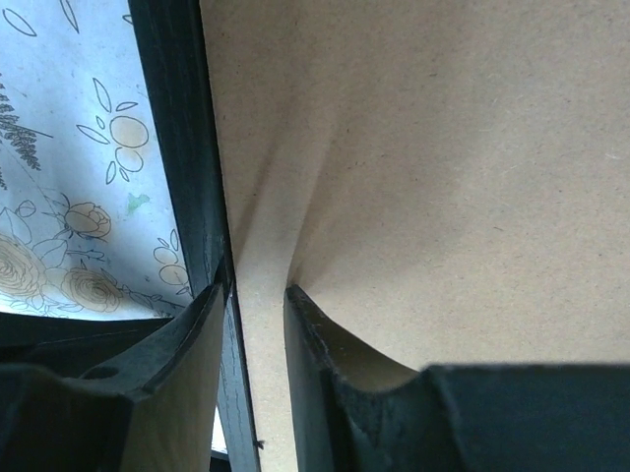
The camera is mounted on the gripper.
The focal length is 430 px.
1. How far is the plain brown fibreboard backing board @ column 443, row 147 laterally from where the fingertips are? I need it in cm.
Right 5.0 cm
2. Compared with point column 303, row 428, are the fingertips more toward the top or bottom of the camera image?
Top
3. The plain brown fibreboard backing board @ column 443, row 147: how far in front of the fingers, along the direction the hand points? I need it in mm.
Roughly 8 mm
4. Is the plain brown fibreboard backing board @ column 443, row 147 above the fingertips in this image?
Yes
